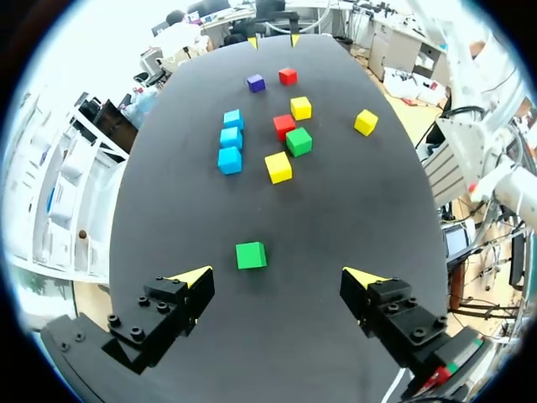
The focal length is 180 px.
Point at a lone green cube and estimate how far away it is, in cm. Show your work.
Pixel: (252, 255)
Opposite edges: (249, 243), (252, 268)
Span in the image = √((252 - 249)² + (268 - 243)²) = 25 px
Real span ≈ 3.1 cm
Distance = focal length × real span / span in the image = 180 × 3.1 / 25 = 22.3 cm
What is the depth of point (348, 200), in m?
0.244
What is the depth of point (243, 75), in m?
0.388
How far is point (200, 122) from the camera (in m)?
0.340
